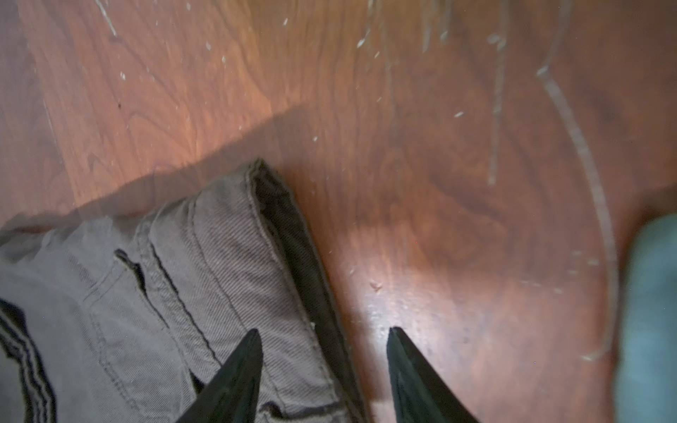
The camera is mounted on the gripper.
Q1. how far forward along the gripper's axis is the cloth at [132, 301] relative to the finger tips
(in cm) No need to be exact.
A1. 6

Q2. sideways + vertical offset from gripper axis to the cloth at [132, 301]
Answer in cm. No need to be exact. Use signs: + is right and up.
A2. (-15, -5)

